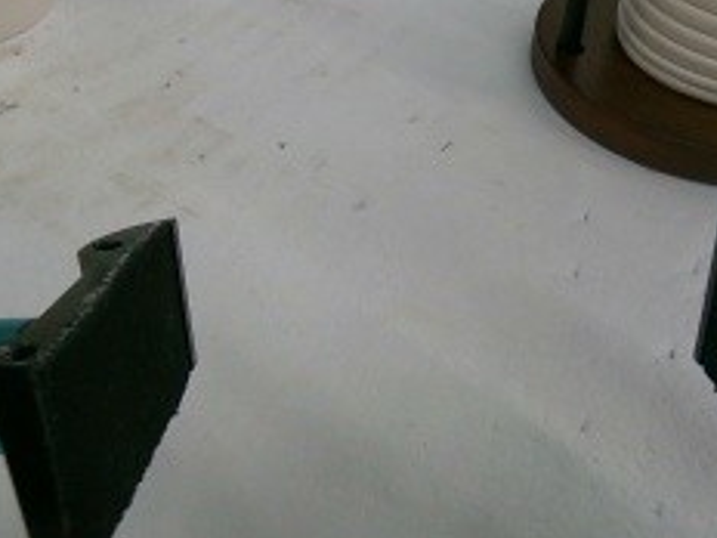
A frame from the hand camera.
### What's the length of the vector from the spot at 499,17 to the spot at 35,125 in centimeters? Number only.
14.7

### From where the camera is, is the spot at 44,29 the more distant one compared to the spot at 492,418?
yes

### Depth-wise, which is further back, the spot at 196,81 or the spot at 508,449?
spot at 196,81

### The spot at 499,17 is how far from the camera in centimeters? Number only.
22.4

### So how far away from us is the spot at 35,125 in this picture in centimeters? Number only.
19.2

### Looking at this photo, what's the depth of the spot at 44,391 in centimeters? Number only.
6.7

